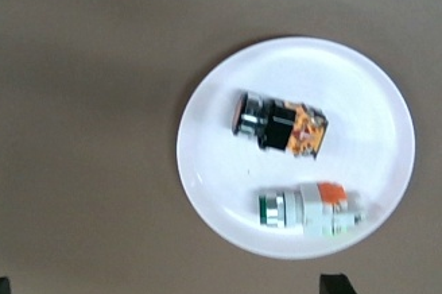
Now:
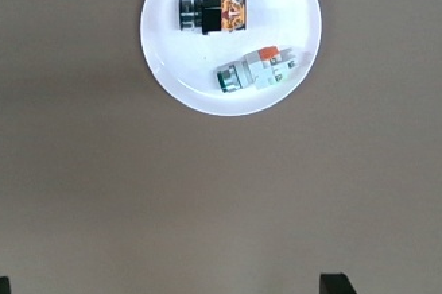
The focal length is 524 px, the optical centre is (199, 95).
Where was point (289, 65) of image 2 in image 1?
[355, 219]
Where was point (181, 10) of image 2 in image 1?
[243, 109]
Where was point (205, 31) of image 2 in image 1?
[264, 145]
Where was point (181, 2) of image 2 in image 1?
[245, 99]
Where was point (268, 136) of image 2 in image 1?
[294, 287]
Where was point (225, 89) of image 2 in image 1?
[265, 221]
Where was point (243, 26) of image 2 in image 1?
[313, 153]
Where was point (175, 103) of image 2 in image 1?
[194, 214]
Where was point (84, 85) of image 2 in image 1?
[87, 157]
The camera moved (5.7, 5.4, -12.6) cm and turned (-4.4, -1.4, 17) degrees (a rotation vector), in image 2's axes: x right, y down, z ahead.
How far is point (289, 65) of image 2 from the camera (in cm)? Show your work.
Same point in image 1: (355, 219)
Lens distortion: small
Corrected for the turn = (355, 219) rotated by (4.4, 1.4, -17) degrees = (391, 126)
Disparity in x = 391 - 289 = 102 px
Pixels from centre = 391 - 199 = 192 px
Depth = (focal length * move right - pixels from centre * move ahead) / disparity = (524 * 5.7 - 192 * (-12.6)) / 102 = (2986.8 - (-2419.2)) / 102 = 5406 / 102 = 53.0 cm
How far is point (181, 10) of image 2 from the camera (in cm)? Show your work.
Same point in image 1: (243, 109)
Lens distortion: small
Corrected for the turn = (243, 109) rotated by (4.4, 1.4, -17) degrees = (252, 54)
Disparity in x = 252 - 181 = 71 px
Pixels from centre = 252 - 199 = 53 px
Depth = (focal length * move right - pixels from centre * move ahead) / disparity = (524 * 5.7 - 53 * (-12.6)) / 71 = (2986.8 - (-667.8)) / 71 = 3654.6 / 71 = 51.5 cm
